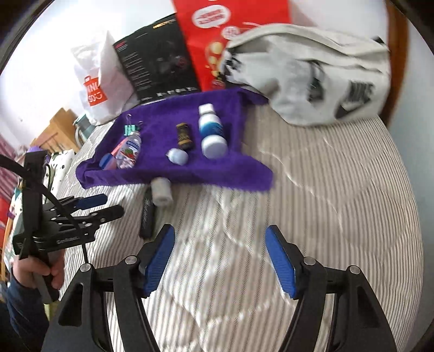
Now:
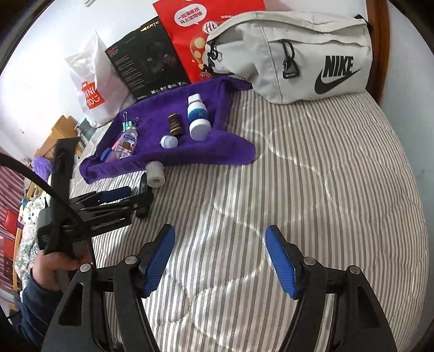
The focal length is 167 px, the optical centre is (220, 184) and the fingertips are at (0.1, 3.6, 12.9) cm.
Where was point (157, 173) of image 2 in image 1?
[165, 192]
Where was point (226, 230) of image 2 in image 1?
[240, 262]
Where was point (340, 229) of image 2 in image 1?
[349, 260]
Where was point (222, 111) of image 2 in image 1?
[238, 129]
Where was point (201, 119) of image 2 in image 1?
[216, 136]
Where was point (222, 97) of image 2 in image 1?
[238, 111]
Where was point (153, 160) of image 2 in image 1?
[160, 177]
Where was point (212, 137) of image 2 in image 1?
[229, 159]
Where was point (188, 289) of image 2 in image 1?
[198, 317]
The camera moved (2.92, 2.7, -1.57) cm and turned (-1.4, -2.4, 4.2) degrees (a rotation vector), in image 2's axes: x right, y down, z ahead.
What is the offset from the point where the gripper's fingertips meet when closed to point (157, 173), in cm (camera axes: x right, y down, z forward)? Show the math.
Match in image 1: (165, 192)
Lens distortion: small
With the camera's turn undone = (165, 192) rotated by (1.4, 2.4, -4.2) degrees = (173, 192)
Shift in y = 192 - 173 = 19 px
Pixels from centre = 192 - 184 = 8 px
Depth = (focal length * move down - pixels from centre * move ahead) / shift = (167 * 2.7 - 8 * (-1.57)) / 19 = (450.9 - (-12.56)) / 19 = 463.46 / 19 = 24.4 cm
Right of the camera ~ -9.7 cm
Down from the camera ~ -1.6 cm
From the fingertips = (right, down, depth) - fingertips = (-9.7, -1.6, 24.4) - (0.1, 3.6, 12.9) = (-9.8, -5.2, 11.5) cm
Would closing now pinch that exact spot? no
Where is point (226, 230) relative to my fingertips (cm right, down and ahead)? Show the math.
Match in image 1: (240, 262)
Lens distortion: too large to triangulate
Estimated depth ~ 19.1 cm
Right of the camera = (x - centre x) * depth / focal length = (226 - 220) * 19.1 / 167 = 0.7 cm
Down from the camera = (y - centre y) * depth / focal length = (230 - 184) * 19.1 / 167 = 5.3 cm
From the fingertips = (right, down, depth) - fingertips = (0.7, 5.3, 19.1) - (0.1, 3.6, 12.9) = (0.6, 1.7, 6.2) cm
Would closing now pinch that exact spot? no
